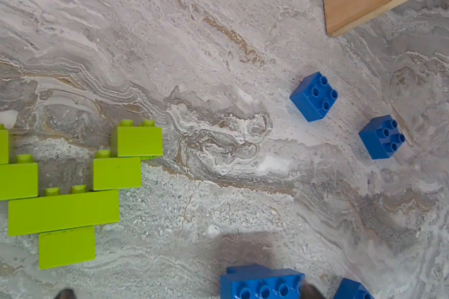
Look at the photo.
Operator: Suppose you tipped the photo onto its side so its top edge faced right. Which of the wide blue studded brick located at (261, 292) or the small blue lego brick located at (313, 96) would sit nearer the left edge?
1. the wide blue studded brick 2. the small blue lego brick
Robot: 1
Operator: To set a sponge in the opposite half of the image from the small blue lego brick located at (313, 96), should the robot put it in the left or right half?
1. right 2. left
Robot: 2
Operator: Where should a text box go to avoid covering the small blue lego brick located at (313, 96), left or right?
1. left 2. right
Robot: 1
